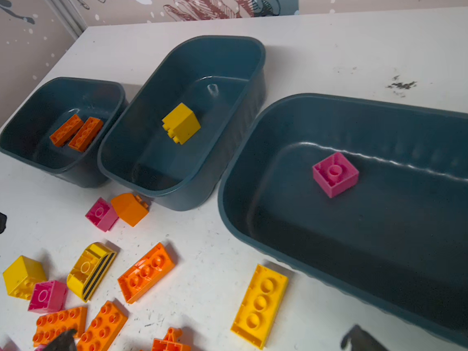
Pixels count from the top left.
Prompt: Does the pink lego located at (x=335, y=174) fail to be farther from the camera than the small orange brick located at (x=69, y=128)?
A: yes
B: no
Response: A

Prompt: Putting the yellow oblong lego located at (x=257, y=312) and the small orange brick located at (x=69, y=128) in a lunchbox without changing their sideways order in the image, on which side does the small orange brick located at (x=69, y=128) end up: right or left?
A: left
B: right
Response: A

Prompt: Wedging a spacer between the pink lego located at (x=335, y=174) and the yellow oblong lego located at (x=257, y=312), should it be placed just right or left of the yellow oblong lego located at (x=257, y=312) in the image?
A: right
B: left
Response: A

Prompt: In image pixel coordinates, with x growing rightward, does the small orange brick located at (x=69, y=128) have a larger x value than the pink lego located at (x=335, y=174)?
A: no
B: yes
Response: A

